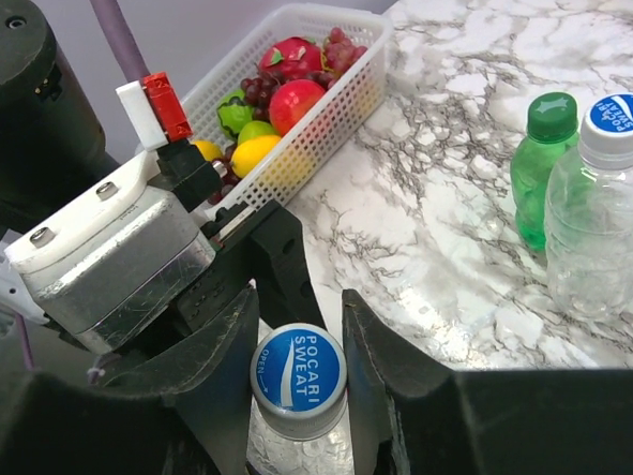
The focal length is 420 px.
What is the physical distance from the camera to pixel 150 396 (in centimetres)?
5.7

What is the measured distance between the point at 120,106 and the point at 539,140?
595 millimetres

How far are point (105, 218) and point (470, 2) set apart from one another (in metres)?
0.704

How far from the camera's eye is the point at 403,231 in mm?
475

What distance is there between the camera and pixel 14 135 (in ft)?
0.475

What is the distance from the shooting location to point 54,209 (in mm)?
180

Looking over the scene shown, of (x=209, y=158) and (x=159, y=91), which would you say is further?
(x=209, y=158)

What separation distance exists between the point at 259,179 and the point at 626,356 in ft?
1.280

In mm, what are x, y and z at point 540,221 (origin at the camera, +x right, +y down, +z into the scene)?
(185, -13, 346)

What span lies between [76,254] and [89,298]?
1.1 centimetres

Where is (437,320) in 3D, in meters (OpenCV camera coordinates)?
(0.117, 0.080, 0.404)

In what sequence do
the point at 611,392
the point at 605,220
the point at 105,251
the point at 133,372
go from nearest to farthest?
the point at 611,392 → the point at 133,372 → the point at 105,251 → the point at 605,220

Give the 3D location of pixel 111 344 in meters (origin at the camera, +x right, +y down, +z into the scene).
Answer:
(-0.052, 0.027, 0.106)

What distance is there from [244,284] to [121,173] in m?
0.091

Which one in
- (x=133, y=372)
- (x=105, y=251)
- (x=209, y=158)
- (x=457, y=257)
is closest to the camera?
(x=133, y=372)

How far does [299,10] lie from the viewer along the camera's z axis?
0.645 meters

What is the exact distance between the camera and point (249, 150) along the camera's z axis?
0.504 metres

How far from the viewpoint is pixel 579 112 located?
45.8 centimetres

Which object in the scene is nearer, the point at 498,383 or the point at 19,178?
the point at 498,383

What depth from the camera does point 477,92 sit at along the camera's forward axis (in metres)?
0.539

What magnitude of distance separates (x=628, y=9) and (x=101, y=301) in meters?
0.655

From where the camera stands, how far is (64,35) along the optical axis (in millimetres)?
565

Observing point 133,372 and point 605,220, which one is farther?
point 605,220
